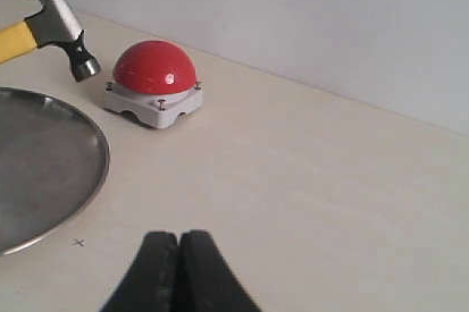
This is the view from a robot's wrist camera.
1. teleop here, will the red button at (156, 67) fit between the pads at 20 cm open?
yes
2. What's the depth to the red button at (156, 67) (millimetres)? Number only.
583
